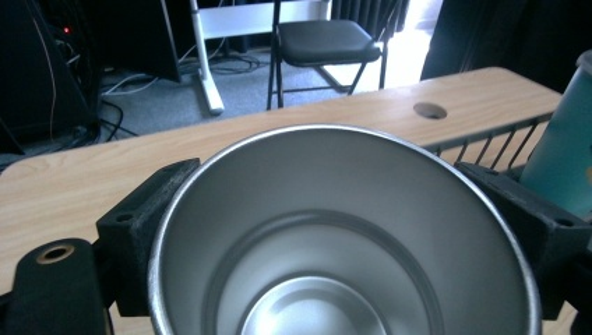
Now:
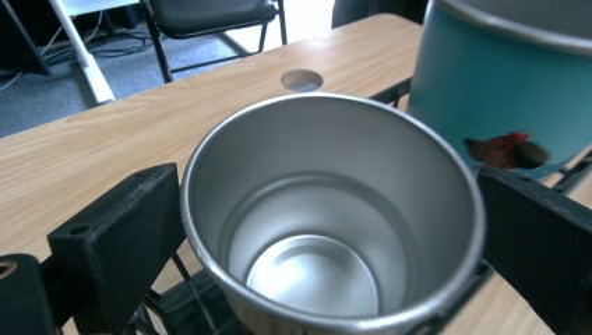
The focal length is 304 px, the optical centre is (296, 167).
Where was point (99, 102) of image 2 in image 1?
[212, 109]
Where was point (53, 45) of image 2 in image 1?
[185, 59]
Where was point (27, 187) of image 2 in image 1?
hidden
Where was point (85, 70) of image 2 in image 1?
[204, 82]
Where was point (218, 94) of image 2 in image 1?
[366, 111]
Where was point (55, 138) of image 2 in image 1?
[261, 124]
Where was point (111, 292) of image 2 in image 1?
on the gripper
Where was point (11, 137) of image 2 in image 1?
[235, 119]
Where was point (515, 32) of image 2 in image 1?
out of view
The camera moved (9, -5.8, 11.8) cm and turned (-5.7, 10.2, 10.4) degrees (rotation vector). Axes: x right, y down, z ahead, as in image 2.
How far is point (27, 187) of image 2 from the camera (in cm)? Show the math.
Match in image 1: hidden, so can't triangulate
Depth ≈ 24.0 cm
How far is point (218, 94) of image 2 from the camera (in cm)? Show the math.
Match in image 1: (366, 111)
Lens distortion: small
With the camera's turn undone = (366, 111) rotated by (5.7, -10.2, -10.4) degrees = (298, 74)
Parallax in x = 298 − 218 = 80 px
Pixels from centre = 298 − 296 = 2 px
Depth = (focal length × move right − pixels from centre × move ahead) ÷ parallax = (304 × 9 − 2 × 11.8) ÷ 80 = (2736 − 23.6) ÷ 80 = 2712.4 ÷ 80 = 33.9 cm
